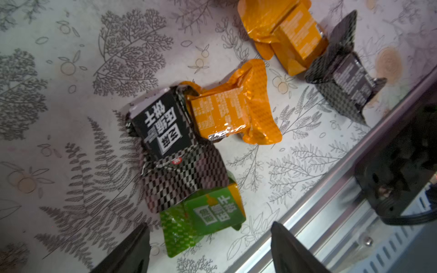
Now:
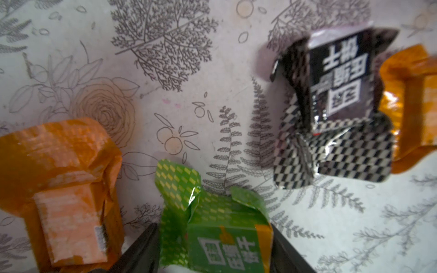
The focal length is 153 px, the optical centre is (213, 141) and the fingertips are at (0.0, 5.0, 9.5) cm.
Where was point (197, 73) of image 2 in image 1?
[37, 122]
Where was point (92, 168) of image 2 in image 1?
out of view
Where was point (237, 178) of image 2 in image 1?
[94, 197]
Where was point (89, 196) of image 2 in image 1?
out of view
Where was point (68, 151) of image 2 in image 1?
out of view
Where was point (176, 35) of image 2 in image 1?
[9, 95]
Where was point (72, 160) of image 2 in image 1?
out of view
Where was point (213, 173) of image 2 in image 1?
[71, 199]
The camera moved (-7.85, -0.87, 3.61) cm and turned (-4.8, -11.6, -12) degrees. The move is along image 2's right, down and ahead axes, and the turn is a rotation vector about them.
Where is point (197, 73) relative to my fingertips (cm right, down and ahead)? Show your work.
Match in image 1: (37, 122)
Lens distortion: small
Corrected for the turn = (37, 122) rotated by (4.8, 11.6, 12) degrees = (101, 85)
Parallax in x = 101 - 197 = -96 px
Pixels from centre = 101 - 213 = -112 px
Depth = (focal length * move right - pixels from centre * move ahead) / parallax = (153 * (-7.85) - (-112) * 3.61) / (-96) = (-1201.05 - (-404.32)) / (-96) = -796.73 / (-96) = 8.3 cm
Right of the camera: about -0.8 cm
Down from the camera: about -3.5 cm
Offset = (right, down, depth) - fingertips = (-0.8, -3.5, 8.3) - (0.0, 5.0, 9.5) = (-0.8, -8.5, -1.2) cm
Is that point where the fingertips would close? no
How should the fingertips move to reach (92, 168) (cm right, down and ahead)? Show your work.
Match in image 1: out of view, so can't triangulate
Estimated depth: about 8.2 cm
Right of the camera: about -6.4 cm
Down from the camera: about 1.3 cm
Offset = (right, down, depth) - fingertips = (-6.4, 1.3, 8.2) - (0.0, 5.0, 9.5) = (-6.4, -3.7, -1.3) cm
Is that point where the fingertips would close? no
